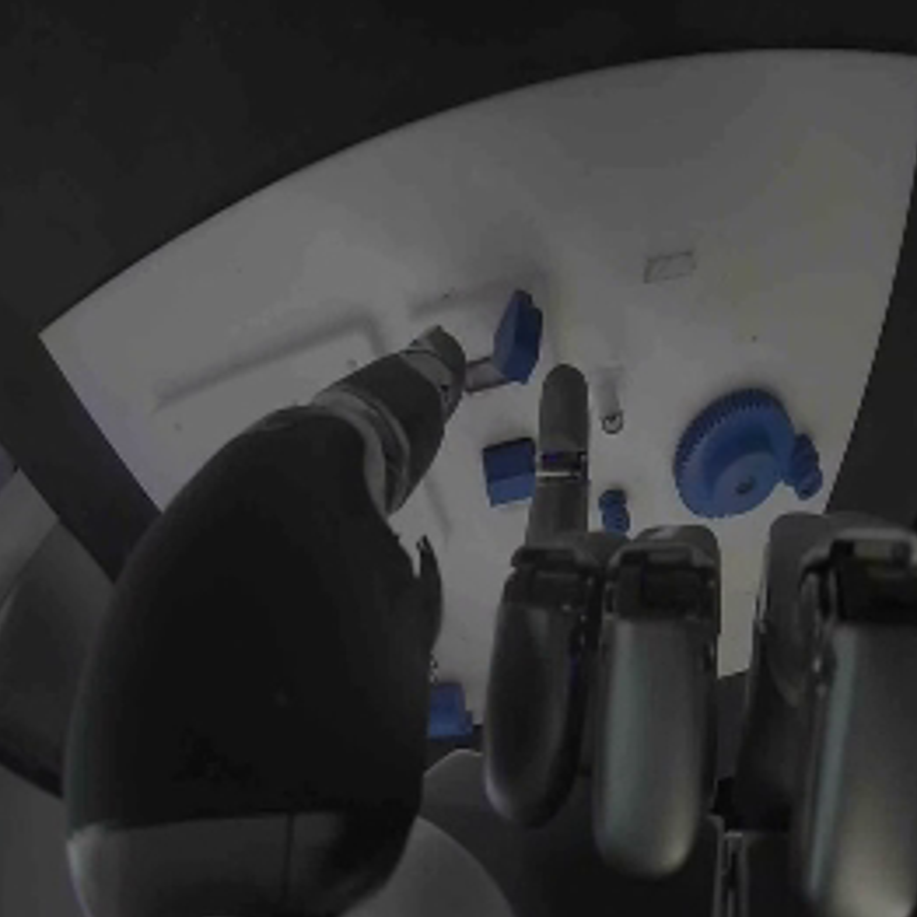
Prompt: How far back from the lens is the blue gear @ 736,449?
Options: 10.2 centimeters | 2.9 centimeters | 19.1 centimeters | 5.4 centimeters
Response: 19.1 centimeters

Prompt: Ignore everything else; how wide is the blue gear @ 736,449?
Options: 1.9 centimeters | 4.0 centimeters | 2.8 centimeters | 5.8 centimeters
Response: 5.8 centimeters

